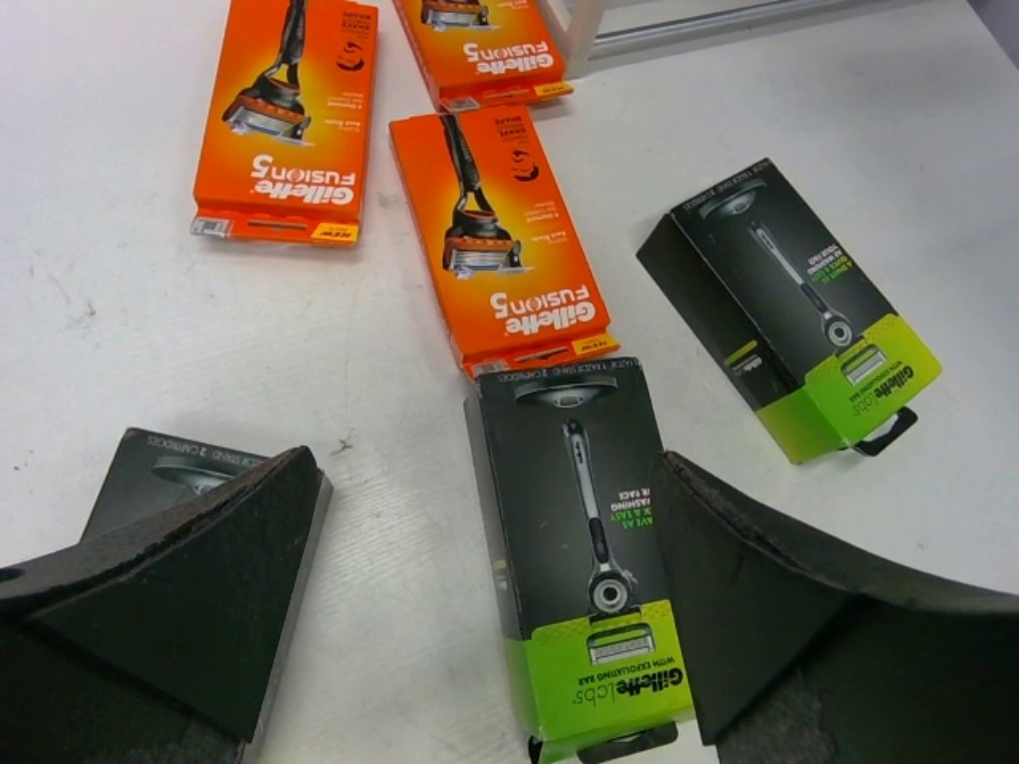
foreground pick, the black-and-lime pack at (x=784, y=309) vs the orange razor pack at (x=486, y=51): the black-and-lime pack
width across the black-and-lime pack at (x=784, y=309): 0.109 meters
